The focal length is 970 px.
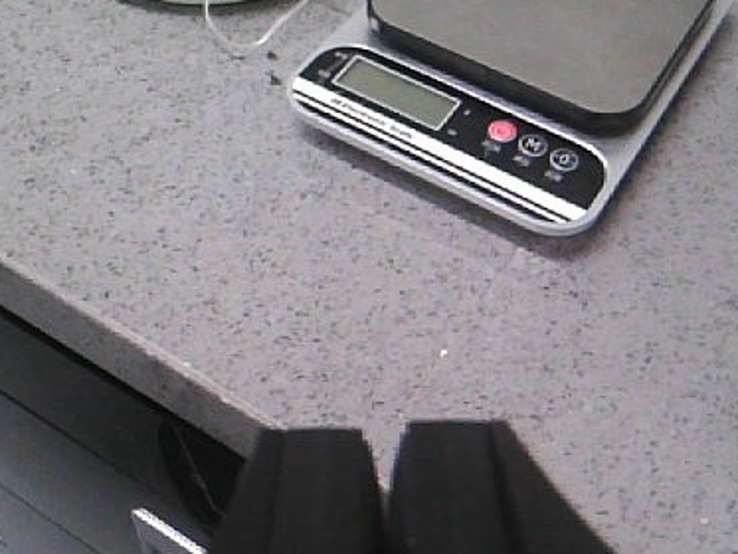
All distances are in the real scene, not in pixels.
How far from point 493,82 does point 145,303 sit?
0.576 feet

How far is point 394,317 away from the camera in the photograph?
0.379 metres

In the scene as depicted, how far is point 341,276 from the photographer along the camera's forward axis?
0.390 m

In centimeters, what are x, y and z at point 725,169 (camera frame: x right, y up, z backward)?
(15.9, 4.8, -43.8)

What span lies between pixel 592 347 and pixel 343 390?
3.86 inches

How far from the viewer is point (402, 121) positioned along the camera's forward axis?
0.415 meters

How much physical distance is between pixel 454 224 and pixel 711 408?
12.3cm

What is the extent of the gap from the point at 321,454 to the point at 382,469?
0.243 m

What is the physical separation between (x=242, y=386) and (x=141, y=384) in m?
0.049

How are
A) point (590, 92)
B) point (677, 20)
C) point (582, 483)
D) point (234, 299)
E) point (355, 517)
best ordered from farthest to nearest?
point (677, 20), point (590, 92), point (234, 299), point (582, 483), point (355, 517)

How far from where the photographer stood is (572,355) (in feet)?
1.225

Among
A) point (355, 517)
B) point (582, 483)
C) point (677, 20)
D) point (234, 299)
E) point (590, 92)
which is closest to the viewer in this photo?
point (355, 517)

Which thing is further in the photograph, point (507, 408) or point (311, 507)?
point (507, 408)

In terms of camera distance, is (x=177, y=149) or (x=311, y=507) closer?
(x=311, y=507)

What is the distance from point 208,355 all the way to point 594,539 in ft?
0.947

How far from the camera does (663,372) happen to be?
0.371m

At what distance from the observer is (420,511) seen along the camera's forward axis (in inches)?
3.68

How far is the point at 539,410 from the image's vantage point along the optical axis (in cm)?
35.9

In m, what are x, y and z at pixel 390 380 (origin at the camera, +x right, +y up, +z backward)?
(0.008, -0.038, -0.362)

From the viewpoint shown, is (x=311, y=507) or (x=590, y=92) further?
(x=590, y=92)

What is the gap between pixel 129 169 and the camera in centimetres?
41.8

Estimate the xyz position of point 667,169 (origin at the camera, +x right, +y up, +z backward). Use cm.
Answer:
(13.3, 4.8, -43.5)

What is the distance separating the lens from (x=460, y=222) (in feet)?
1.345
